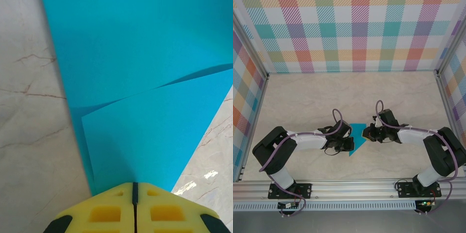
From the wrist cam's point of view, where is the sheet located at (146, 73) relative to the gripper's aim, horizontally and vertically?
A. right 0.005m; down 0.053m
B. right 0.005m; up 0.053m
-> B
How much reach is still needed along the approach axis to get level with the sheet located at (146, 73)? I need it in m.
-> 0.016m
